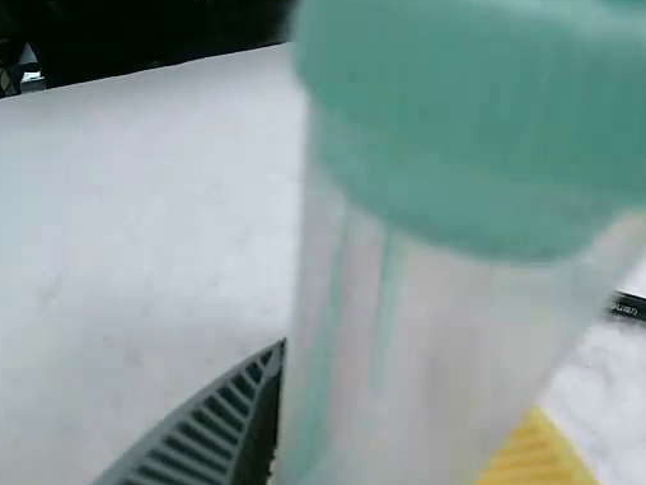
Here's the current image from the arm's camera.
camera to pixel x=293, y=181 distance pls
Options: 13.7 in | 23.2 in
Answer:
13.7 in
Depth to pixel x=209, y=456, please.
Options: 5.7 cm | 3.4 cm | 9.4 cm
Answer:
9.4 cm
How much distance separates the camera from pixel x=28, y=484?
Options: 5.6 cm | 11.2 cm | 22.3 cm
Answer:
22.3 cm
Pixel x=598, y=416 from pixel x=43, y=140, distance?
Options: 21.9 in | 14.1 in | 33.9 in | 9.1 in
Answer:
14.1 in
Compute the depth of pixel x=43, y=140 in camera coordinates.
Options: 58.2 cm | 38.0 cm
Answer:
38.0 cm
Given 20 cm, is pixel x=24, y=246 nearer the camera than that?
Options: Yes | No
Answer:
No
